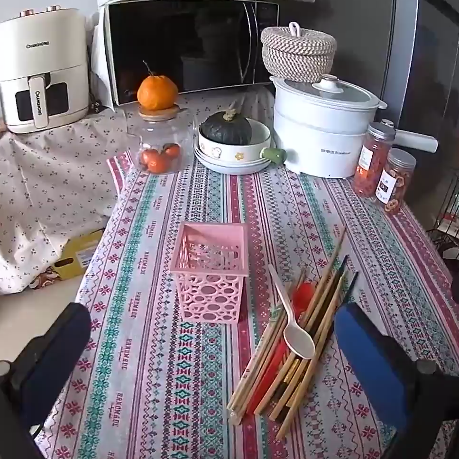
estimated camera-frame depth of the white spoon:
11.8 inches
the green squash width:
4.0 inches
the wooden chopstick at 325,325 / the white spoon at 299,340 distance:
1.8 inches
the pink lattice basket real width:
2.9 inches
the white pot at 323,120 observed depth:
19.3 inches
